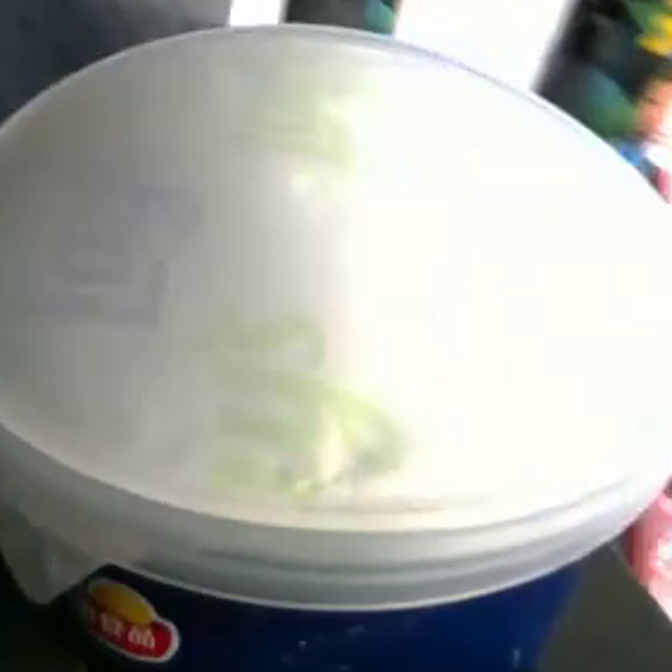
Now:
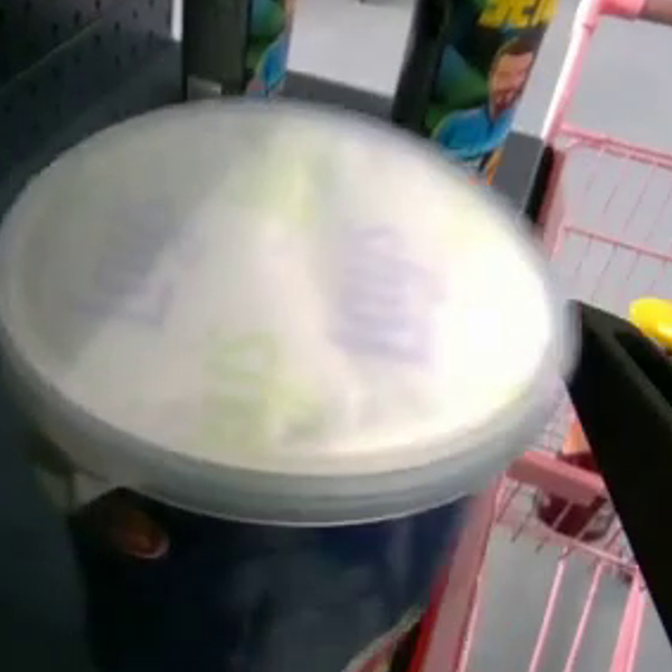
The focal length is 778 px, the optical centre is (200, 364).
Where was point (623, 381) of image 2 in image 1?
on the gripper
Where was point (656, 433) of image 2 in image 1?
on the gripper
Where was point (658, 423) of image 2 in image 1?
on the gripper
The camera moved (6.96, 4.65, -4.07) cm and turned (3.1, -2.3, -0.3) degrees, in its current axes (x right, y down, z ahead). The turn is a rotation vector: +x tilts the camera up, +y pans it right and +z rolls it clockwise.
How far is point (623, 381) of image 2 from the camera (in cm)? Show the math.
Match in image 1: it moves with the camera, so can't triangulate
Depth: about 10.8 cm
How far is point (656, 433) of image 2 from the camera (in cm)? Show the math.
Match in image 1: it moves with the camera, so can't triangulate
Depth: about 10.0 cm
